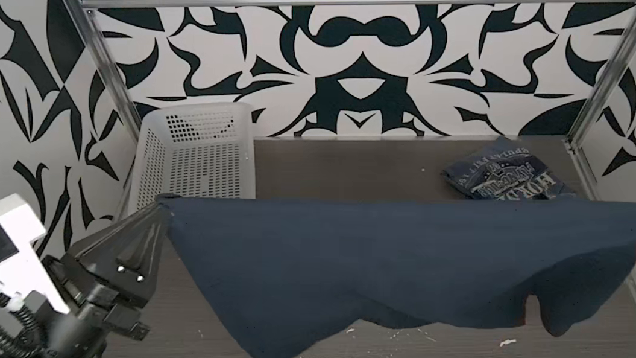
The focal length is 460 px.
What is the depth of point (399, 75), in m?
1.16
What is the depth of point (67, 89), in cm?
95.5
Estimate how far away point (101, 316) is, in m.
0.34
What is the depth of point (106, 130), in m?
1.10
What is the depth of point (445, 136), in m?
1.28
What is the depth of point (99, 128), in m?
1.07
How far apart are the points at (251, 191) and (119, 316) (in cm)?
64.8
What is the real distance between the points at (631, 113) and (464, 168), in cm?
39.6
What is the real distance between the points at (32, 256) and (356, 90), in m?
0.93
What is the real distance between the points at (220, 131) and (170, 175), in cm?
17.3
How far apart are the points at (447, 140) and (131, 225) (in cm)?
100.2
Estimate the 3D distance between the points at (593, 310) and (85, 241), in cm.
62.9
